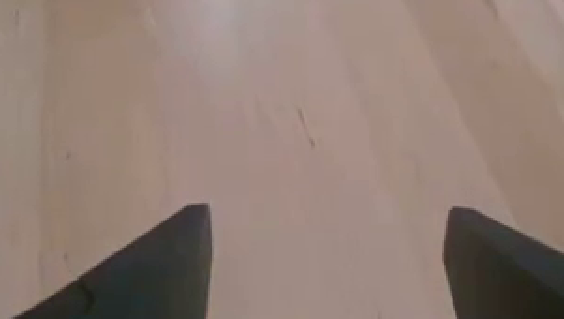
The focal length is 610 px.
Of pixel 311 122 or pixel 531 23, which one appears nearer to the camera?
pixel 311 122

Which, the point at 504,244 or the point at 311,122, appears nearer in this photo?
the point at 504,244

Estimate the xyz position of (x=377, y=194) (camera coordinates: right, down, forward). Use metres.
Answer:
(0.040, 0.014, 0.254)

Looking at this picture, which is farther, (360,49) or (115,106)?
(360,49)

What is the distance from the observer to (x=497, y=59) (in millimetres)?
309

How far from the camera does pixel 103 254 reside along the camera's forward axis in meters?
0.23

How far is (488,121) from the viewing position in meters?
0.28

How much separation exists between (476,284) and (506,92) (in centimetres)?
22.3

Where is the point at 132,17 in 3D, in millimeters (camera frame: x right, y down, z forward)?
(-76, -72, 306)

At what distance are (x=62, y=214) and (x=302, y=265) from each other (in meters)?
0.10

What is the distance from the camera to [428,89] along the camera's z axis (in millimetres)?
293

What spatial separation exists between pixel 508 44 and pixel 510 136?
64 mm

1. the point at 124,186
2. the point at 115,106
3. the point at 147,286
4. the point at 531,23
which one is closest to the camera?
the point at 147,286

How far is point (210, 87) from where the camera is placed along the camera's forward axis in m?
0.28

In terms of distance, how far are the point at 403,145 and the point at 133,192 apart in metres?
0.12

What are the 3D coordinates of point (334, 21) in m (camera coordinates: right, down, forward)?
(0.027, -0.072, 0.316)

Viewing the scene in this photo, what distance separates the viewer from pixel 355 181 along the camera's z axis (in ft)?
0.84

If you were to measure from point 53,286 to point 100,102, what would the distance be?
0.290 feet

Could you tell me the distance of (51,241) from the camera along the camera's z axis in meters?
0.23

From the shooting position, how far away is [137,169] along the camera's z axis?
25.2cm

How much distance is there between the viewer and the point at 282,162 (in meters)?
0.26

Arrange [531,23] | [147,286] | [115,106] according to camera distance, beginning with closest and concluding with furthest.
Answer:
[147,286] < [115,106] < [531,23]

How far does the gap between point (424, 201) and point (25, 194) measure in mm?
161
